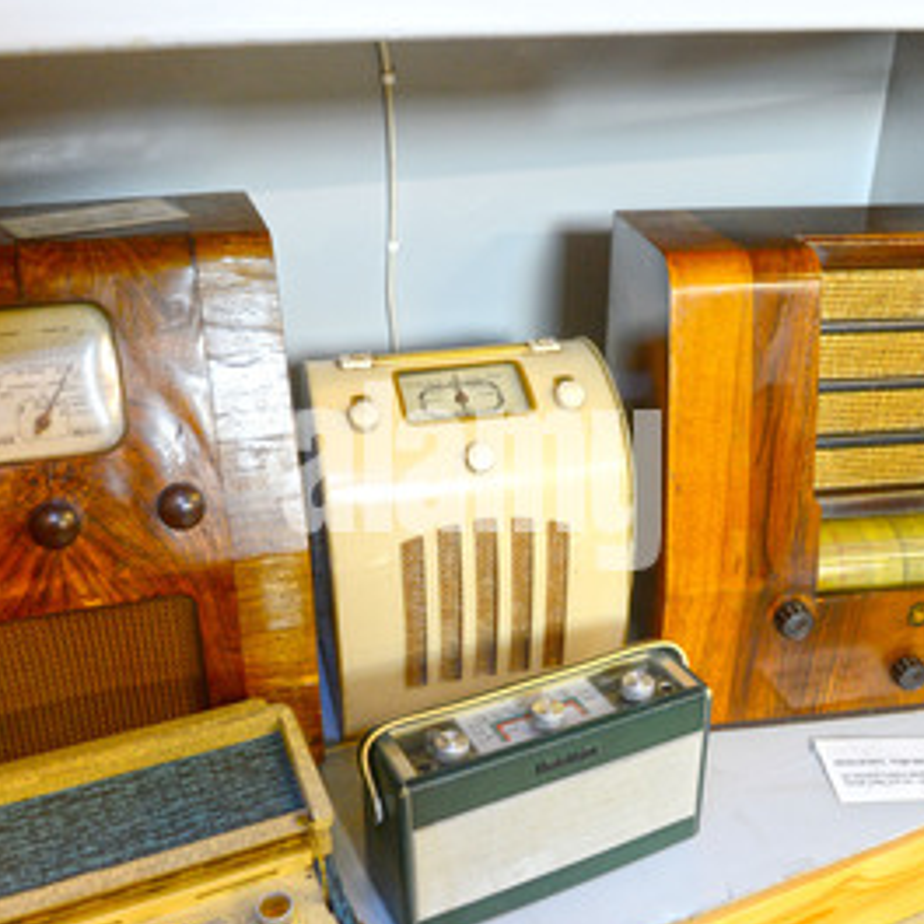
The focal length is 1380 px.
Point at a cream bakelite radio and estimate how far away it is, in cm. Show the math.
Position in the image: (467, 519)
Opposite edges: (411, 712), (519, 344)
Apparent size = sqrt((519 - 411)^2 + (712 - 344)^2) = 384 px
Actual size: about 31.1 cm
Distance from the camera = focal length * actual size / apparent size = 1380 * 31.1 / 384 = 111.8 cm
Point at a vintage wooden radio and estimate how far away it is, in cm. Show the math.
Position in the image: (29, 481)
Opposite edges: (22, 754), (36, 208)
Apparent size = sqrt((36 - 22)^2 + (754 - 208)^2) = 546 px
Actual size: about 39.1 cm
Distance from the camera = focal length * actual size / apparent size = 1380 * 39.1 / 546 = 98.8 cm
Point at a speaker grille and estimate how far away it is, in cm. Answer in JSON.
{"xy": [75, 677], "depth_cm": 103.6}
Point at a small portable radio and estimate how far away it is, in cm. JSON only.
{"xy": [155, 873], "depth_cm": 89.1}
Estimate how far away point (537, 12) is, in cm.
86.0
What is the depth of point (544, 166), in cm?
139.0
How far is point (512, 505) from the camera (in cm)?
110.7
